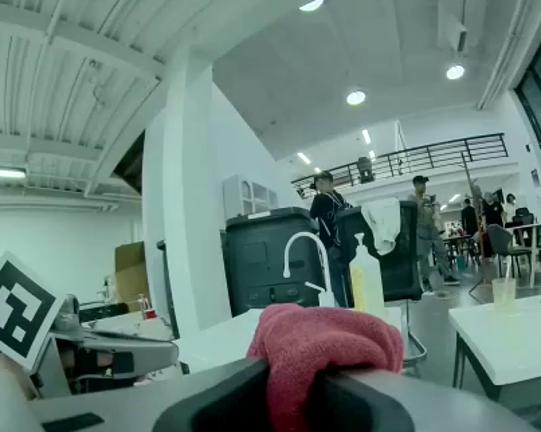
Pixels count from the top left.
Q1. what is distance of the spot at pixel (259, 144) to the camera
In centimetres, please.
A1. It's roughly 394.3 centimetres from the lens.

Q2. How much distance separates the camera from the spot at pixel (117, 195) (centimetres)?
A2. It's 320.7 centimetres away.

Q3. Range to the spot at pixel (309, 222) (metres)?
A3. It's about 1.244 metres away.

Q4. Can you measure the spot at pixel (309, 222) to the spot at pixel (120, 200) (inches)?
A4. They're about 144.4 inches apart.

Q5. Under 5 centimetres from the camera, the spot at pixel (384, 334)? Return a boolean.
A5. false

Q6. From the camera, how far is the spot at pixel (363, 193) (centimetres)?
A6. The depth is 569.3 centimetres.

